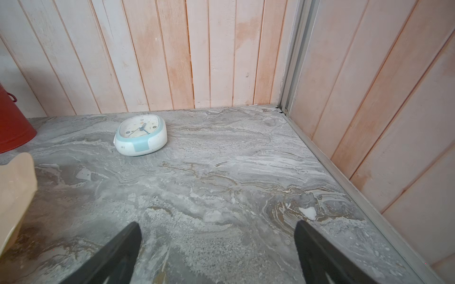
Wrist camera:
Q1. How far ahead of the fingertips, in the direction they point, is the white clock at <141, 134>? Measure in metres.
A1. 0.214 metres

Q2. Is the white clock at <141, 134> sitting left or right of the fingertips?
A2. left

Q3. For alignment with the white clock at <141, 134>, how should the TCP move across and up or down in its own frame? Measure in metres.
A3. left by 0.141 metres / down by 0.041 metres

